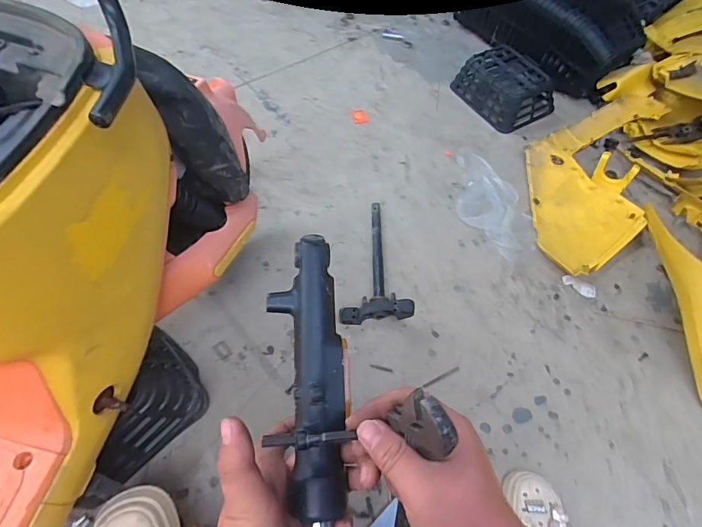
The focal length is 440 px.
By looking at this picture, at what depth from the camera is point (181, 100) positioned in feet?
2.02

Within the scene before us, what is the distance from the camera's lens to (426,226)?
3.911ft

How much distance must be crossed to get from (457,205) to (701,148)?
2.701 feet

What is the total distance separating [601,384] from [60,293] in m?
1.00

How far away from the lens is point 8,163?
418 mm

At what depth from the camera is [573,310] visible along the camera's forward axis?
1039 mm

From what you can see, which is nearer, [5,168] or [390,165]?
[5,168]

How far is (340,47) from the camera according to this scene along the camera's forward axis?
169.9 cm

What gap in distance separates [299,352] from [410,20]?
186.5cm

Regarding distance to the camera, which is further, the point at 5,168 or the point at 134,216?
the point at 134,216

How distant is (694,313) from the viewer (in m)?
0.89

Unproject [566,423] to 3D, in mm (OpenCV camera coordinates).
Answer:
(460, 341, 883)

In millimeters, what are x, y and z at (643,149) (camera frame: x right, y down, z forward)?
(995, -386, 1387)

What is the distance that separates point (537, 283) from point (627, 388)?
314 millimetres

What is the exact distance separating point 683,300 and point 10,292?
1179 mm

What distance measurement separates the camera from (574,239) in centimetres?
115.7

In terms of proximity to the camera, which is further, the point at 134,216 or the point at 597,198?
the point at 597,198

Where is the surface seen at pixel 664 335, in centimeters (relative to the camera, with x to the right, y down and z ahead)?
(77.2, 17.8, 100.0)

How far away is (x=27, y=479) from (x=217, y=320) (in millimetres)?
485

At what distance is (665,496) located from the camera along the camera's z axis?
2.656ft

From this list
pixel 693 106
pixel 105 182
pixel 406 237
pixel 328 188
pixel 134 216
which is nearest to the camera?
pixel 105 182

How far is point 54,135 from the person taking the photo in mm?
442

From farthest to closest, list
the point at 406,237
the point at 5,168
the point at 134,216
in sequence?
1. the point at 406,237
2. the point at 134,216
3. the point at 5,168
